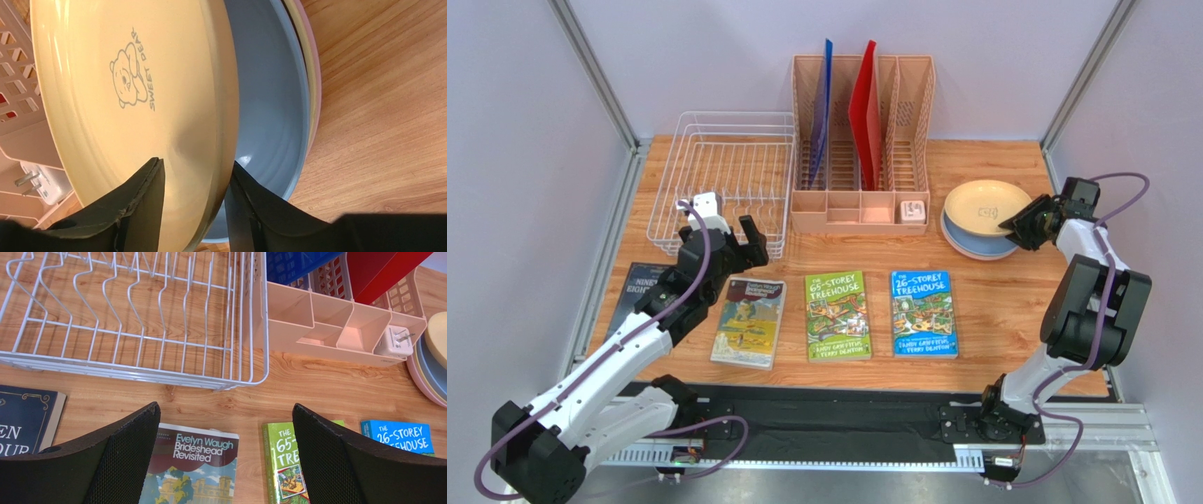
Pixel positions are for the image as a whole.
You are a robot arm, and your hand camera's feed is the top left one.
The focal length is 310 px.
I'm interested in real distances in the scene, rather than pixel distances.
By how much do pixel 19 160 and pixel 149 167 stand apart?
0.580ft

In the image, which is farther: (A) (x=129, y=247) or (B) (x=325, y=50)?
(B) (x=325, y=50)

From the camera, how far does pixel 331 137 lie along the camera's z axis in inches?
7.51

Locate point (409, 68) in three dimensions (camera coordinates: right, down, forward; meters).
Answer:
(0.091, -0.028, 0.160)

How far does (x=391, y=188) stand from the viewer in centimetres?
18.5

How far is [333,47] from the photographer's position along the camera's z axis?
0.565 feet

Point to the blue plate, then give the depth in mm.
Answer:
(267, 99), 173 mm

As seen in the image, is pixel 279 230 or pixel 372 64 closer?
pixel 279 230

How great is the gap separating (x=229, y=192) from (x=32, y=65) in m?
0.270

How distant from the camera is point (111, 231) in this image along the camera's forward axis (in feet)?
0.206

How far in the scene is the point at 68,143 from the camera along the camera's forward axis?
212mm

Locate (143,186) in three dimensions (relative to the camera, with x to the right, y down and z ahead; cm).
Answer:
(-2.8, 2.0, 10.3)

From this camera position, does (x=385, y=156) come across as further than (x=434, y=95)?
Yes

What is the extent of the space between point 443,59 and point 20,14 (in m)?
0.356

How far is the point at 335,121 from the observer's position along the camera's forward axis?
0.612ft

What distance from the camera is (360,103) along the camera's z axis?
17.6 cm

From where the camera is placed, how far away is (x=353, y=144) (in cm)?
18.6
